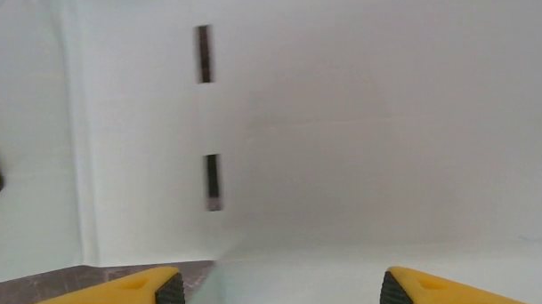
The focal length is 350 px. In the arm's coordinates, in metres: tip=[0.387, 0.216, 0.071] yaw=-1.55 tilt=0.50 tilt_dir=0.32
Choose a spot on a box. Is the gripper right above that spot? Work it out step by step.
Box: pixel (369, 108)
Spot straight below the gripper: (302, 239)
Gap right in the picture ≈ 0.028 m
Gap up in the picture ≈ 0.054 m
Picture right, in the arm's axes = (cos(yaw), sin(yaw)) = (cos(-1.55), sin(-1.55)) = (0.021, -1.000)
Picture up, in the arm's axes = (-sin(yaw), cos(yaw)) = (1.000, 0.021)
Move = gap right × picture right + gap up × picture up = 0.028 × (0.021, -1.000) + 0.054 × (1.000, 0.021) = (0.055, -0.027) m
Goal = tip + move = (0.387, 0.216) + (0.055, -0.027) = (0.442, 0.189) m
Distance to move = √(0.055² + (-0.027)²) = 0.061 m
Lined up (within 0.02 m)? 0.061 ≥ 0.02, so no
